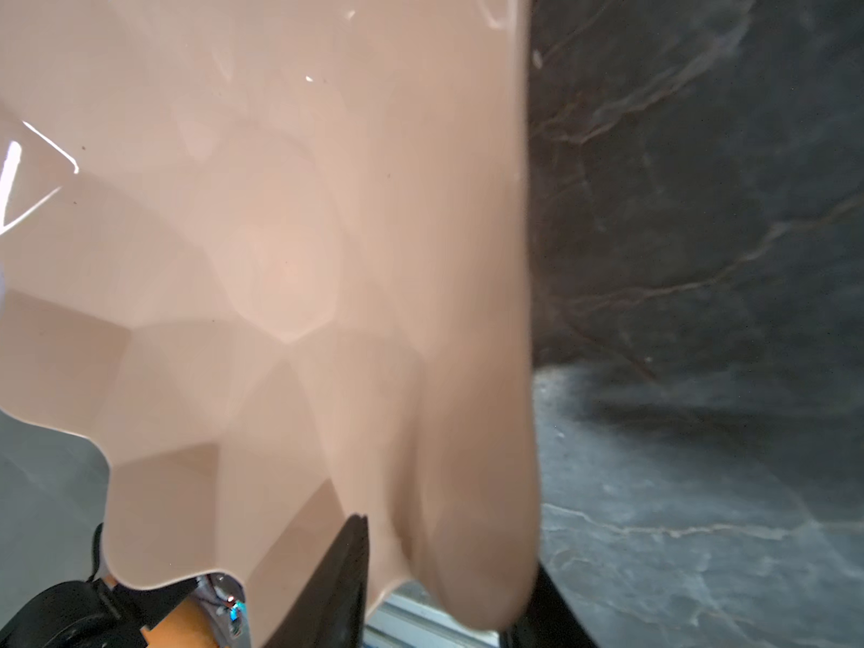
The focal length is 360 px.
Question: how far r the fingers from the plate at pixel (271, 252)
Answer: 10.5 centimeters

